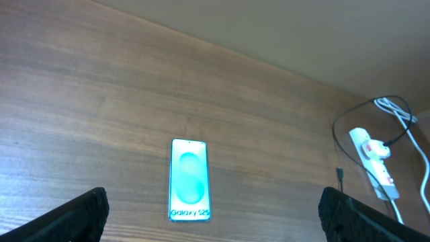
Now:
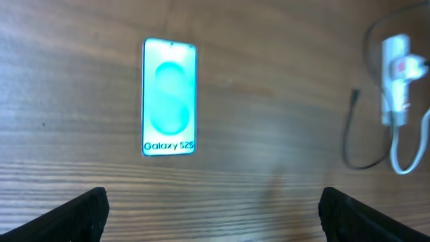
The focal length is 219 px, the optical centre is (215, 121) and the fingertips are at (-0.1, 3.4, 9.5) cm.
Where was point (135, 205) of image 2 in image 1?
out of view
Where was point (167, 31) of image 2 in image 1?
[186, 134]
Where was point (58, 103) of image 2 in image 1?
[115, 180]
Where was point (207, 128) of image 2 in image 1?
[220, 200]
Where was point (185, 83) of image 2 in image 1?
[199, 166]
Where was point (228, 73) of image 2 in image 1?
[231, 159]
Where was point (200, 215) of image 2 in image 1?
out of view
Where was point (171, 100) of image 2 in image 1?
[190, 178]
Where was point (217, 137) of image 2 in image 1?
[228, 208]
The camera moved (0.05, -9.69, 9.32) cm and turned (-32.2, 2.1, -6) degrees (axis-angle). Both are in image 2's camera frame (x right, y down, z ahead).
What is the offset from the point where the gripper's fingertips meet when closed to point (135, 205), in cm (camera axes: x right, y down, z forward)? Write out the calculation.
Same point in image 1: out of view, so can't triangulate
Depth by eye ≈ 26.5 cm
Right of the camera = (x - centre x) · depth / focal length = (135 - 215) · 26.5 / 219 = -9.7 cm
Down from the camera = (y - centre y) · depth / focal length = (205 - 121) · 26.5 / 219 = 10.2 cm
From the fingertips = (right, down, depth) - fingertips = (-9.7, 10.2, 26.5) - (-0.1, 3.4, 9.5) = (-9.6, 6.8, 17.0) cm
Would closing now pinch that exact spot? no
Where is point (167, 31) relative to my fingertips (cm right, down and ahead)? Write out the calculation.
Same point in image 1: (186, 134)
Lens distortion: small
With the camera's turn undone = (186, 134) rotated by (32.2, -2.1, 6) degrees = (179, -4)
Shift in y = -4 - 31 = -35 px
Pixels from centre = -4 - 121 = -125 px
Depth = (focal length · move down - pixels from centre · move ahead) / shift = (219 · (-9.69) - (-125) · 9.32) / (-35) = (-2122.11 - (-1165)) / (-35) = -957.11 / (-35) = 27.3 cm
Right of the camera = (x - centre x) · depth / focal length = (167 - 215) · 27.3 / 219 = -6.0 cm
Down from the camera = (y - centre y) · depth / focal length = (31 - 121) · 27.3 / 219 = -11.2 cm
From the fingertips = (right, down, depth) - fingertips = (-6.0, -11.2, 27.3) - (-0.1, 3.4, 9.5) = (-5.9, -14.6, 17.8) cm
Would closing now pinch that exact spot? no
